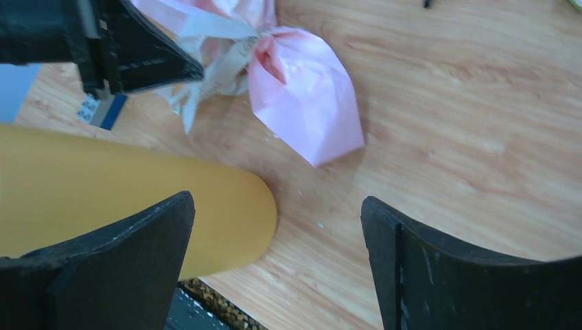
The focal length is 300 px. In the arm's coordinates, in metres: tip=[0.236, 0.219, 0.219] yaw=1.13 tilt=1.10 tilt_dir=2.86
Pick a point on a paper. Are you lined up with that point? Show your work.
Paper: pixel (296, 80)
Spot straight below the gripper: (338, 212)
Offset right in the picture ≈ -0.029 m
Offset up in the picture ≈ 0.136 m
Picture right, in the arm's axes = (cos(yaw), sin(yaw)) = (cos(1.13), sin(1.13)) = (0.427, 0.904)
Picture up, in the arm's axes = (-sin(yaw), cos(yaw)) = (-0.904, 0.427)
Move = offset right · picture right + offset up · picture up = -0.029 · (0.427, 0.904) + 0.136 · (-0.904, 0.427) = (-0.135, 0.032) m
Goal = tip + move = (0.236, 0.219) + (-0.135, 0.032) = (0.101, 0.251) m
Length of the move = √((-0.135)² + 0.032²) = 0.139 m
Lined up (within 0.02 m)? 0.139 ≥ 0.02, so no
